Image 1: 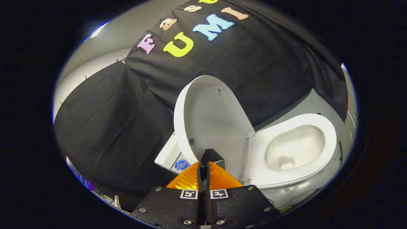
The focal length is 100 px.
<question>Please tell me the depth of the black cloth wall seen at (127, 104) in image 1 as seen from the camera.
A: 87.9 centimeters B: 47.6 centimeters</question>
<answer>A</answer>
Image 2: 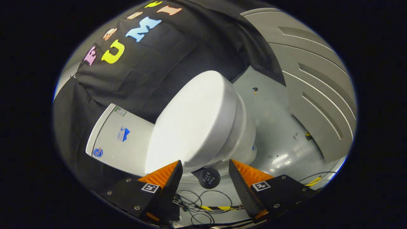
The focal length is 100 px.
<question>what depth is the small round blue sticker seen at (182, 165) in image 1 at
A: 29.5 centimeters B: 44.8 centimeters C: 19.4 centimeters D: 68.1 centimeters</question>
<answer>A</answer>
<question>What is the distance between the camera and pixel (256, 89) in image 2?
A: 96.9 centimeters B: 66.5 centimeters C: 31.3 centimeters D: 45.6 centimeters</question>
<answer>B</answer>
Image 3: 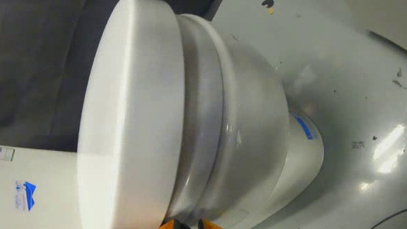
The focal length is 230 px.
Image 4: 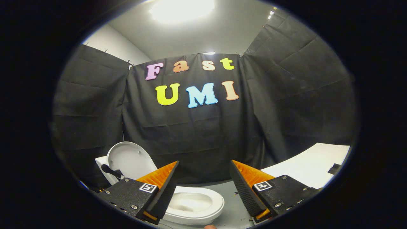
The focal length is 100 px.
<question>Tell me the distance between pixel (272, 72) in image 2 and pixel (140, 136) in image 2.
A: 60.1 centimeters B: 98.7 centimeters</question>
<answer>B</answer>
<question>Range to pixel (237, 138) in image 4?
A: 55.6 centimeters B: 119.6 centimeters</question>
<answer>B</answer>
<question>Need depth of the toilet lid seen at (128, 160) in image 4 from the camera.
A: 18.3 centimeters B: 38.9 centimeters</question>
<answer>B</answer>
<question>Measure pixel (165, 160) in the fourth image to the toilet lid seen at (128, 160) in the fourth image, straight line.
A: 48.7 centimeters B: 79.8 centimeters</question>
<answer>B</answer>
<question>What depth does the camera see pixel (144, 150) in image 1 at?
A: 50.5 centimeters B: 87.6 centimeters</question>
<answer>B</answer>
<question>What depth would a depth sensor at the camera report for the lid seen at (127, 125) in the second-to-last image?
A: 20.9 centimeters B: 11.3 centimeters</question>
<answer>B</answer>
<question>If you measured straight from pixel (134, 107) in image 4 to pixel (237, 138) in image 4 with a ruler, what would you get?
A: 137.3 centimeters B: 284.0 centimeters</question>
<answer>A</answer>
